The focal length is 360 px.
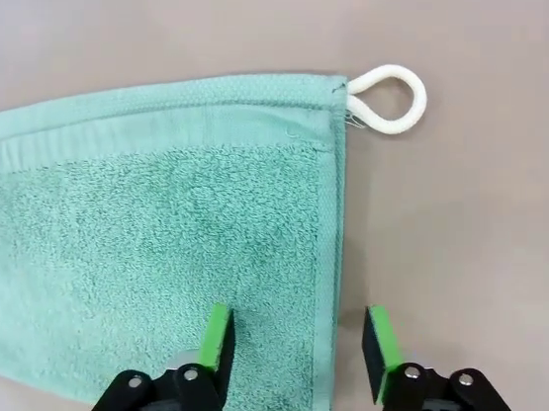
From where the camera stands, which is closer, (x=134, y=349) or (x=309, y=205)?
(x=309, y=205)

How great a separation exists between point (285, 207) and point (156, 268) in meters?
0.07

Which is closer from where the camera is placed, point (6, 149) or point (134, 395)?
point (134, 395)

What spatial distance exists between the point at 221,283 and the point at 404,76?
0.12m

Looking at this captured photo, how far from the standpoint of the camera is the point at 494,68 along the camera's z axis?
0.414ft

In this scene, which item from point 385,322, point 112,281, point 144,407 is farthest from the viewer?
point 112,281

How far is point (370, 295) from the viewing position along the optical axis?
0.15 m

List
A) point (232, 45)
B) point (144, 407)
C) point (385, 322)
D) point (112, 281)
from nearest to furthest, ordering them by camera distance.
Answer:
point (144, 407) → point (385, 322) → point (232, 45) → point (112, 281)

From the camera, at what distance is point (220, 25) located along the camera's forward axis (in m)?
0.14

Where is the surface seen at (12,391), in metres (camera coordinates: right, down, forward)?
(-0.231, 0.156, 0.220)

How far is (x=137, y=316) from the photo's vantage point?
0.17m

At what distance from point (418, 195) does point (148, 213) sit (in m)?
0.12

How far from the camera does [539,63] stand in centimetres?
12.1

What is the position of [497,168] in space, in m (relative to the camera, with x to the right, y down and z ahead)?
(0.096, -0.017, 0.135)

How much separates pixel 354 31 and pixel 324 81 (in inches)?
1.01

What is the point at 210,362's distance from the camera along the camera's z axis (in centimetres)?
10.7

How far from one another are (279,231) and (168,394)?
0.08 metres

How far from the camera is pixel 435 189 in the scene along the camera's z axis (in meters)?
0.14

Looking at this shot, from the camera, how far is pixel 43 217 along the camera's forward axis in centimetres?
16.8

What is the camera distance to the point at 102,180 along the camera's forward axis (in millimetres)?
158

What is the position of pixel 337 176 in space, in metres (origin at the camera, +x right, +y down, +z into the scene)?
(0.025, -0.012, 0.143)

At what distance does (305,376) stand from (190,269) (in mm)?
75

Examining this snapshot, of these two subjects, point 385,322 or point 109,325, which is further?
point 109,325
